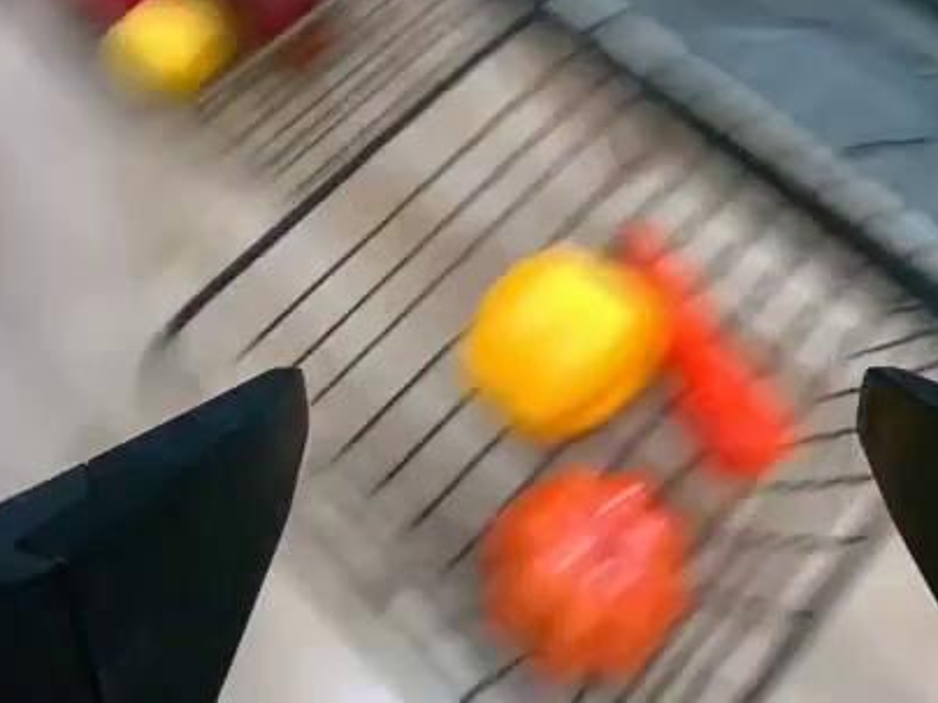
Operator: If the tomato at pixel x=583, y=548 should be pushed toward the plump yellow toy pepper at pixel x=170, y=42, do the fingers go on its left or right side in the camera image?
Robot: right
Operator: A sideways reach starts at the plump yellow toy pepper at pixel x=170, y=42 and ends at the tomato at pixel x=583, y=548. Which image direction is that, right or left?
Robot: right
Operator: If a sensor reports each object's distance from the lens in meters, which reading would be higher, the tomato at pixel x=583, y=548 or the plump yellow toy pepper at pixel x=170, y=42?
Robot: the plump yellow toy pepper
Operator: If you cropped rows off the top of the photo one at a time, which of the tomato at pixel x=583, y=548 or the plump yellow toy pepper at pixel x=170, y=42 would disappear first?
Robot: the plump yellow toy pepper
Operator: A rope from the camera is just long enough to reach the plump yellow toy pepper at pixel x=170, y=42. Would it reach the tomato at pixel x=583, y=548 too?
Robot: yes
